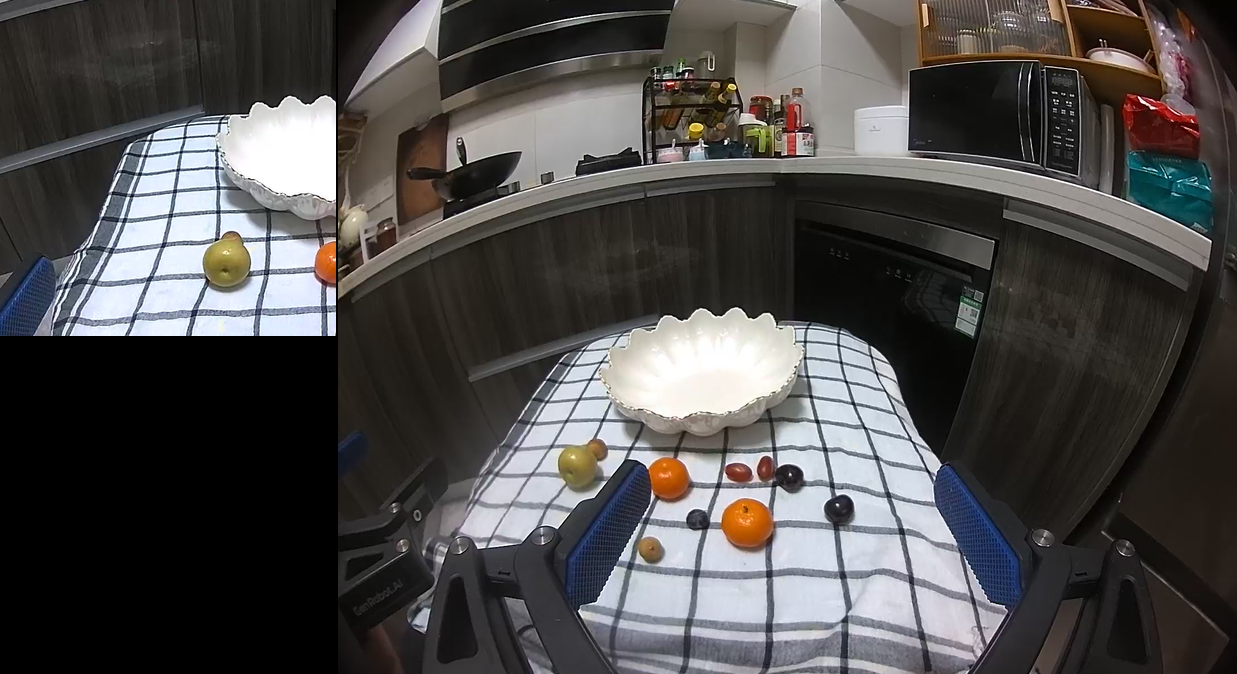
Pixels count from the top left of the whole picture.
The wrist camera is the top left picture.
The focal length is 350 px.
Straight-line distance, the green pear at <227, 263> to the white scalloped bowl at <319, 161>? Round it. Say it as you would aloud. Eleven inches.
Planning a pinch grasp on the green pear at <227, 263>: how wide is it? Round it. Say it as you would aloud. Two inches.
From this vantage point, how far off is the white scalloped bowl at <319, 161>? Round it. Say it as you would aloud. Twenty-one inches.
